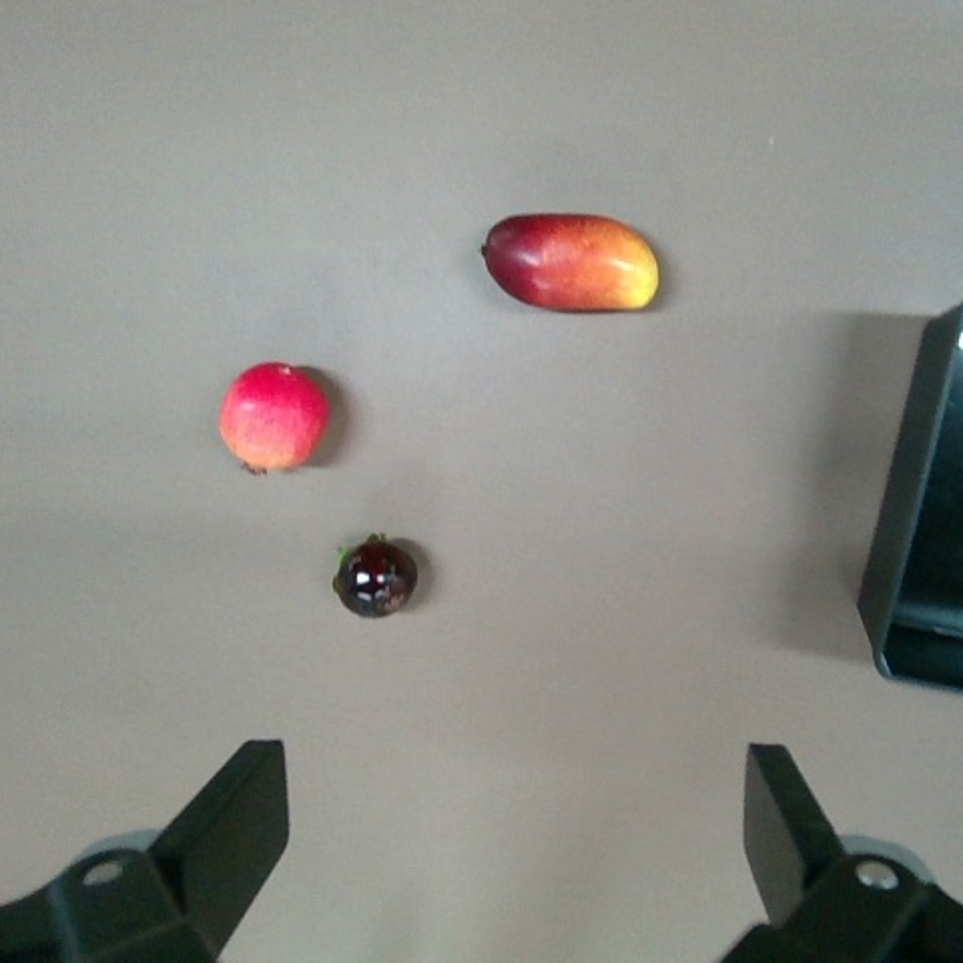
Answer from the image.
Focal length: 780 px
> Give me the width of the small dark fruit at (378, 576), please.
The small dark fruit at (378, 576) is roughly 2.4 inches across.
